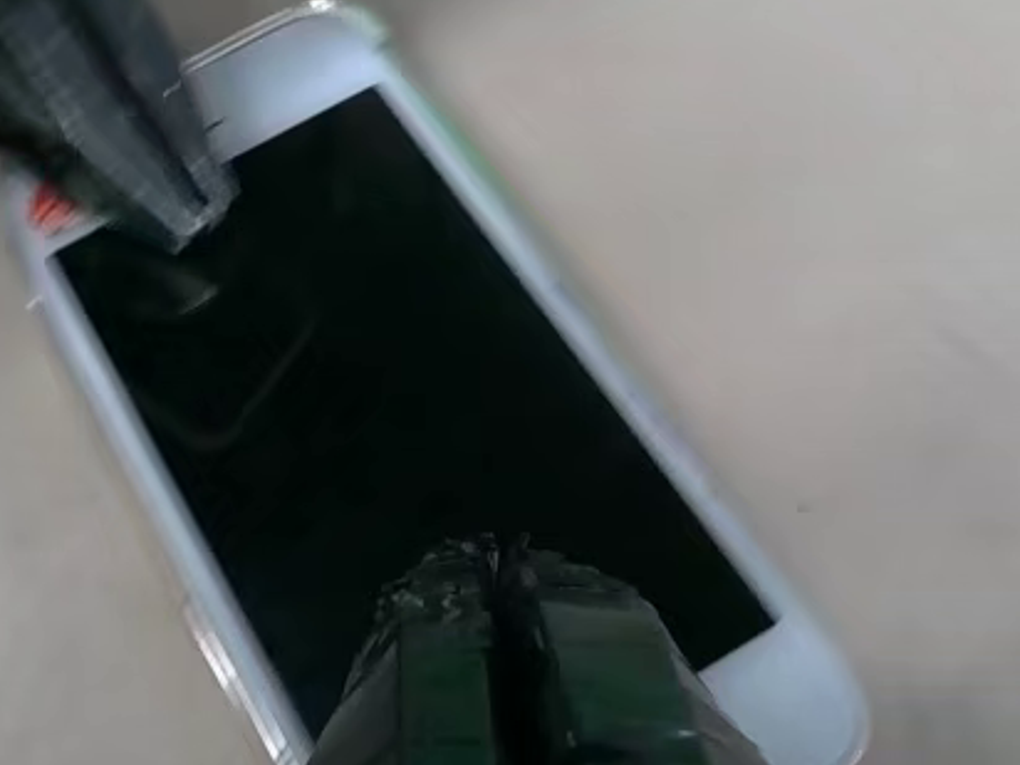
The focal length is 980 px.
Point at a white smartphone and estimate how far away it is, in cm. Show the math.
Location: (365, 377)
Edges: (200, 642), (606, 346)
Size in pixels = √((606 - 200)² + (642 - 346)²) = 502 px
Real size ≈ 5.9 cm
Distance from the camera = focal length · real size / size in pixels = 980 · 5.9 / 502 = 11.5 cm
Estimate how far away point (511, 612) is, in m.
0.078
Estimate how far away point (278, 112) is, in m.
0.131
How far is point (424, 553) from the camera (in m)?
0.112
